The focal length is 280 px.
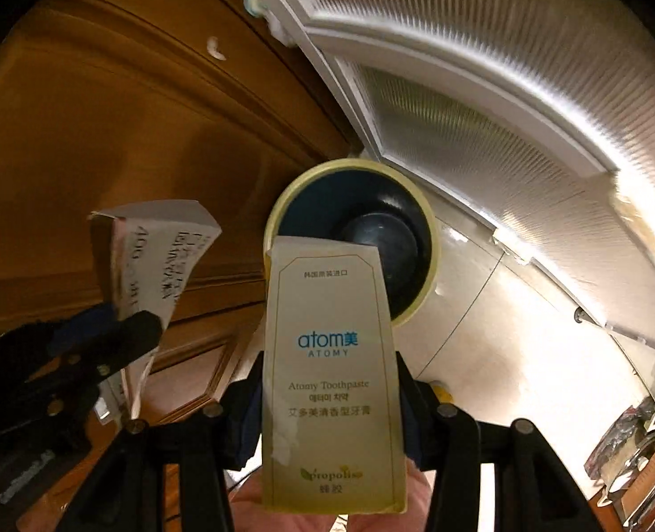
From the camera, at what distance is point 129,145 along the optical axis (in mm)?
165

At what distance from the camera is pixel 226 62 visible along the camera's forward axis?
0.617ft

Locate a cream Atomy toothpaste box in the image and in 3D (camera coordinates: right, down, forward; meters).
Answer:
[333, 372], at (0.002, 0.037, 0.090)

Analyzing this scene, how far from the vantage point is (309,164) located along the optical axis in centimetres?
42.5

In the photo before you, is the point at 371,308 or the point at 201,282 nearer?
the point at 371,308

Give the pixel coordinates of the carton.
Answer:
(159, 256)

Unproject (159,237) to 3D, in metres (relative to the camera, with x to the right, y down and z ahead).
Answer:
(-0.088, -0.016, 0.124)

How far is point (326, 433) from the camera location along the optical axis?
77 millimetres

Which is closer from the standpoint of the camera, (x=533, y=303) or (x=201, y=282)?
(x=201, y=282)

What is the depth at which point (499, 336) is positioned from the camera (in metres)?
0.49

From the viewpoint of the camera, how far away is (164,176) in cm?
21.9

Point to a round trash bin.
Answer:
(422, 229)

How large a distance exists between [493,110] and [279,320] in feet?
0.60

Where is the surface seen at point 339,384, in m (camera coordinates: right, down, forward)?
(0.004, 0.040, 0.087)

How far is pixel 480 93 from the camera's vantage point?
12.8cm

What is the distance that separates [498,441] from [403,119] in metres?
0.30

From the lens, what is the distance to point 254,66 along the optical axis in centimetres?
21.6

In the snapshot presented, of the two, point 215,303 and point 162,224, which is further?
point 215,303

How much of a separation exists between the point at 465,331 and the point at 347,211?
0.35 metres

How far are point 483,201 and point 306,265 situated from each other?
338 mm
